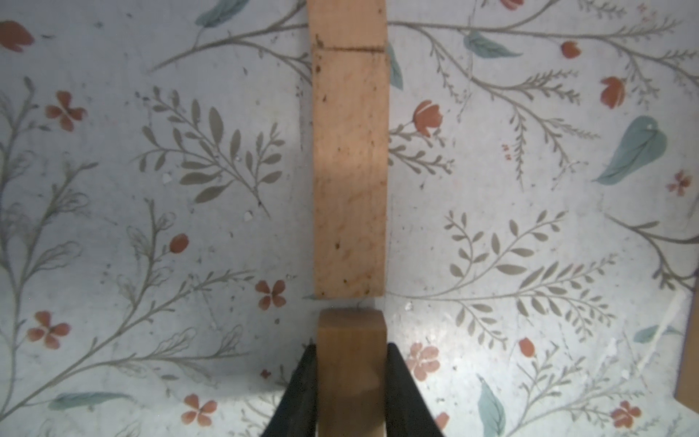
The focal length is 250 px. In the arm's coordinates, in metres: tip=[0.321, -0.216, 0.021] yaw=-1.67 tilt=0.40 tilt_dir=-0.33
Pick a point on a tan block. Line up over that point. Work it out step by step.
Tan block: pixel (352, 378)
Going straight down, the gripper lands at: (349, 355)
Gap right in the image ≈ 0.000 m
Gap up in the image ≈ 0.000 m
Image right, in the arm's axes = (cos(yaw), sin(yaw)) = (cos(-1.67), sin(-1.67)) = (-0.099, -0.995)
Image up, in the arm's axes = (-sin(yaw), cos(yaw)) = (0.995, -0.099)
Move = gap right × image right + gap up × image up = 0.000 × (-0.099, -0.995) + 0.000 × (0.995, -0.099) = (0.000, 0.000) m
New position = tip + move = (0.321, -0.216) + (0.000, 0.000) = (0.321, -0.216) m
Length of the move = √(0.000² + 0.000²) = 0.000 m
Already lined up (within 0.02 m)? 0.000 < 0.02, so yes
